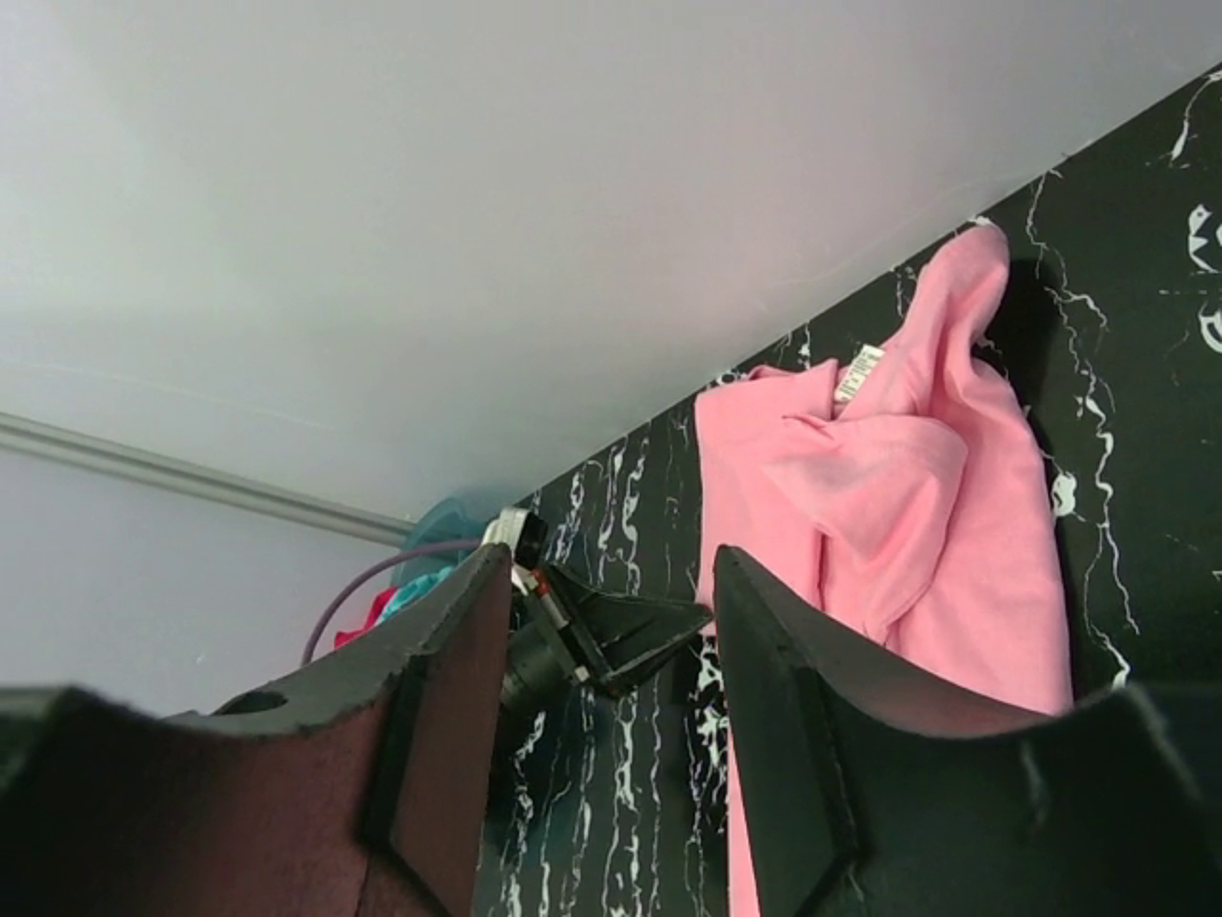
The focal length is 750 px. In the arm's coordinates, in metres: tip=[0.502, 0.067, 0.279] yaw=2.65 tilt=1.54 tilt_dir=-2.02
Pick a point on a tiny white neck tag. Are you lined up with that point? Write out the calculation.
Tiny white neck tag: pixel (867, 358)
Spot straight below the gripper: (1217, 765)
Offset right in the image ≈ -0.079 m
Offset up in the image ≈ 0.263 m
Image right, in the arm's axes = (cos(yaw), sin(yaw)) = (cos(2.65), sin(2.65)) = (-0.882, 0.472)
Image up, in the arm's axes = (-sin(yaw), cos(yaw)) = (-0.472, -0.882)
Move = offset right · image right + offset up · image up = -0.079 · (-0.882, 0.472) + 0.263 · (-0.472, -0.882) = (-0.054, -0.269) m
Goal = tip + move = (0.502, 0.067) + (-0.054, -0.269) = (0.448, -0.202) m
Length of the move = √((-0.054)² + (-0.269)²) = 0.274 m
Lined up (within 0.02 m)? 0.274 ≥ 0.02, so no
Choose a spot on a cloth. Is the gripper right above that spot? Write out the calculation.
Cloth: pixel (898, 507)
Spot straight below the gripper: (1217, 765)
Offset right in the image ≈ -0.070 m
Offset up in the image ≈ 0.134 m
Image right, in the arm's axes = (cos(yaw), sin(yaw)) = (cos(2.65), sin(2.65)) = (-0.882, 0.472)
Image up, in the arm's axes = (-sin(yaw), cos(yaw)) = (-0.472, -0.882)
Move = offset right · image right + offset up · image up = -0.070 · (-0.882, 0.472) + 0.134 · (-0.472, -0.882) = (-0.002, -0.151) m
Goal = tip + move = (0.502, 0.067) + (-0.002, -0.151) = (0.500, -0.084) m
Length of the move = √((-0.002)² + (-0.151)²) = 0.151 m
Lined up (within 0.02 m)? 0.151 ≥ 0.02, so no
